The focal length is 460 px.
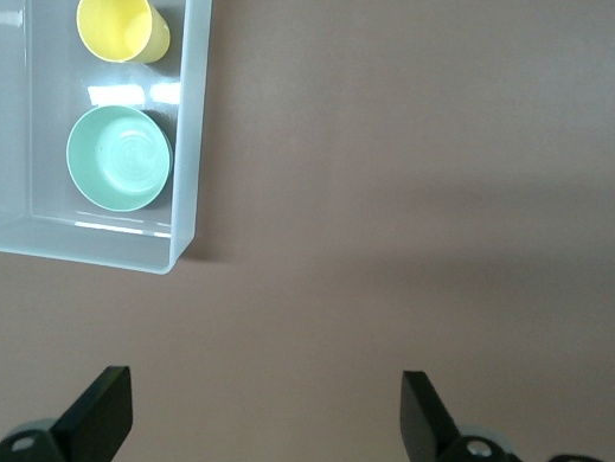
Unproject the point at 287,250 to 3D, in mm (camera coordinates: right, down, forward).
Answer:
(-25, 24, 564)

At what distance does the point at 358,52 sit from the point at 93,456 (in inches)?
18.93

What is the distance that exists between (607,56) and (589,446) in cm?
47.4

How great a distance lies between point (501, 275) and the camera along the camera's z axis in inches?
21.77

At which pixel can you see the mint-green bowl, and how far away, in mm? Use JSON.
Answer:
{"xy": [117, 158], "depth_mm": 551}

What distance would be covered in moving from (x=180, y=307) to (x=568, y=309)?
47.8 cm

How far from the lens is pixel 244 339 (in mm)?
593

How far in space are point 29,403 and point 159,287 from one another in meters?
0.268

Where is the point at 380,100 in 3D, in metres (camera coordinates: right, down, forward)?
(0.083, -0.148, 0.519)

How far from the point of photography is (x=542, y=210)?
534 mm

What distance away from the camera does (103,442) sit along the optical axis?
12.9 cm

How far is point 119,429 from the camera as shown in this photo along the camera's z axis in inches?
5.58

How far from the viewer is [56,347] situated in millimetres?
613

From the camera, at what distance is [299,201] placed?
21.67 inches

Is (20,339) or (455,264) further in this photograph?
(20,339)

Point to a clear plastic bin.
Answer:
(189, 111)

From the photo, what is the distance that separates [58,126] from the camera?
1.809ft

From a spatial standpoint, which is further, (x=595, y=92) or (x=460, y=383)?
(x=460, y=383)

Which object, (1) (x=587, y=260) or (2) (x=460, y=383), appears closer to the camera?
(1) (x=587, y=260)

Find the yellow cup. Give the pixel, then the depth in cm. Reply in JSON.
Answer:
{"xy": [121, 23], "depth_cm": 50.4}
